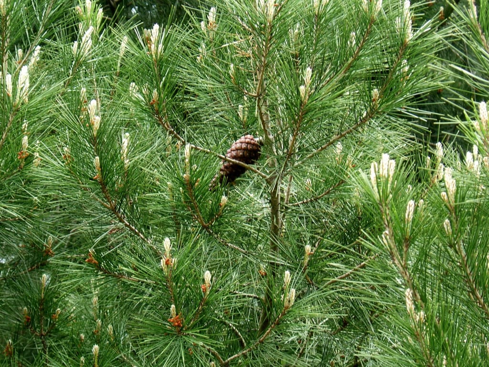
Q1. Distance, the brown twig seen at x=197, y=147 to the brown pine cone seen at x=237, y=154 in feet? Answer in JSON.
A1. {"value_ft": 0.2}

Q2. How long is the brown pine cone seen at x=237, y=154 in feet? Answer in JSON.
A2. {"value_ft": 0.3}

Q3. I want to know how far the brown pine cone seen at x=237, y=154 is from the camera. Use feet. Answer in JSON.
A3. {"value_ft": 4.3}

